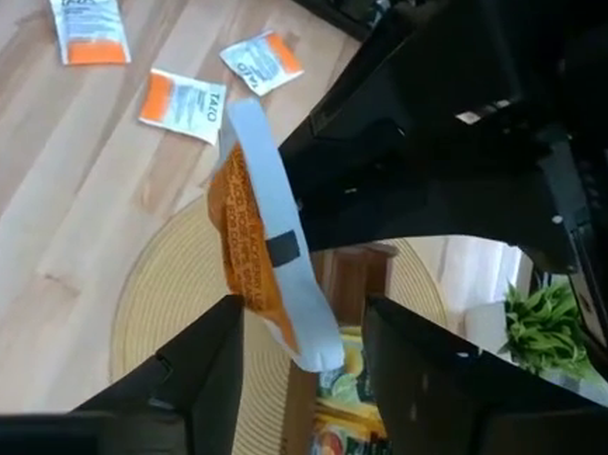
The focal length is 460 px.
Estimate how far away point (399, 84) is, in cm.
9.7
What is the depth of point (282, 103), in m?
0.524
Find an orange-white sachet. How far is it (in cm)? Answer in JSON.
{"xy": [84, 11], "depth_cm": 46.2}
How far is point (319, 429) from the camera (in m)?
0.401
